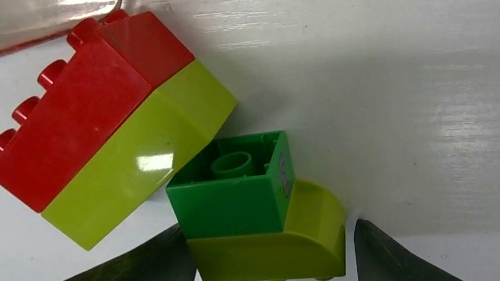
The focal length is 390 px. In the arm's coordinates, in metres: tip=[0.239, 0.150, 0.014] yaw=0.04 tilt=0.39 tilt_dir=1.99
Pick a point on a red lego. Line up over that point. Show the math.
Red lego: at (127, 55)
Going straight down, the gripper lands at: (275, 228)
Gap right in the image: about -0.030 m
Gap up in the image: about 0.069 m
Image right, in the arm's axes = (cos(yaw), sin(yaw)) = (cos(0.04), sin(0.04)) = (0.999, 0.040)
Image up, in the arm's axes = (-sin(yaw), cos(yaw)) = (-0.040, 0.999)
Move = gap right * image right + gap up * image up = -0.030 * (0.999, 0.040) + 0.069 * (-0.040, 0.999) = (-0.033, 0.068) m
New position = tip + move = (0.239, 0.150) + (-0.033, 0.068) = (0.206, 0.218) m
Distance to move = sqrt((-0.033)^2 + 0.068^2) = 0.076 m
Lined up already (within 0.02 m)? 0.076 >= 0.02, so no
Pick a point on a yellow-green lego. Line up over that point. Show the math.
Yellow-green lego: at (183, 115)
Going straight down, the gripper lands at: (275, 228)
Gap right in the image: about -0.018 m
Gap up in the image: about 0.055 m
Image right, in the arm's axes = (cos(yaw), sin(yaw)) = (cos(0.04), sin(0.04)) = (0.999, 0.040)
Image up, in the arm's axes = (-sin(yaw), cos(yaw)) = (-0.040, 0.999)
Move = gap right * image right + gap up * image up = -0.018 * (0.999, 0.040) + 0.055 * (-0.040, 0.999) = (-0.020, 0.054) m
New position = tip + move = (0.239, 0.150) + (-0.020, 0.054) = (0.219, 0.204) m
Distance to move = sqrt((-0.020)^2 + 0.054^2) = 0.058 m
Lined up already (within 0.02 m)? 0.058 >= 0.02, so no
